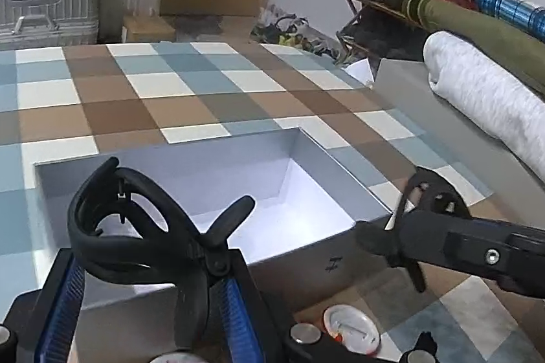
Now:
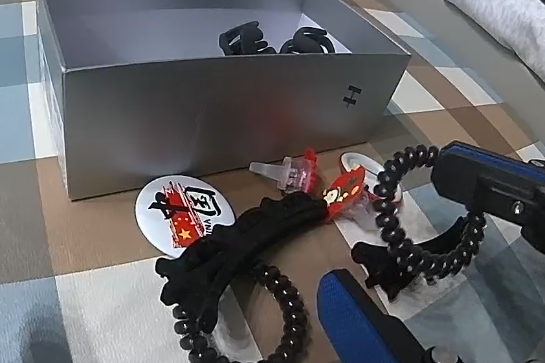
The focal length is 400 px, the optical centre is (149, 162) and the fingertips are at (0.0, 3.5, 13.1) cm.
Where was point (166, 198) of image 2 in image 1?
out of view
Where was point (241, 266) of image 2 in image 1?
out of view
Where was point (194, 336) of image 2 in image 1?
out of view
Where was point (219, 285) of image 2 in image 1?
out of view
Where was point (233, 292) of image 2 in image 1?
out of view
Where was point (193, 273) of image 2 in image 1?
out of view
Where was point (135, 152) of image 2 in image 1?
[137, 336]
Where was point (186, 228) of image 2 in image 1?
out of view
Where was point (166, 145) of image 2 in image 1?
[163, 327]
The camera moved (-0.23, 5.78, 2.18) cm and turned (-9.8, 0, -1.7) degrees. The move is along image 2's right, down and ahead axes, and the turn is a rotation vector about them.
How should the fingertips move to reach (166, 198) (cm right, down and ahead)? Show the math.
Same point in image 1: out of view, so can't triangulate
Depth ≈ 16.3 cm
Right of the camera = (x − centre x) × depth / focal length = (166 − 149) × 16.3 / 400 = 0.7 cm
Down from the camera = (y − centre y) × depth / focal length = (198 − 162) × 16.3 / 400 = 1.5 cm
From the fingertips = (right, down, depth) − fingertips = (0.7, 1.5, 16.3) − (0.0, 3.5, 13.1) = (0.7, -2.0, 3.2) cm
If I closed now, would that point be between the fingertips? no
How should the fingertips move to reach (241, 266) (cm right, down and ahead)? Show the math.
Same point in image 1: out of view, so can't triangulate
Depth ≈ 13.5 cm
Right of the camera ≈ 3.2 cm
Down from the camera ≈ 3.7 cm
From the fingertips = (right, down, depth) − fingertips = (3.2, 3.7, 13.5) − (0.0, 3.5, 13.1) = (3.2, 0.2, 0.4) cm
If I closed now, would that point be between the fingertips? maybe
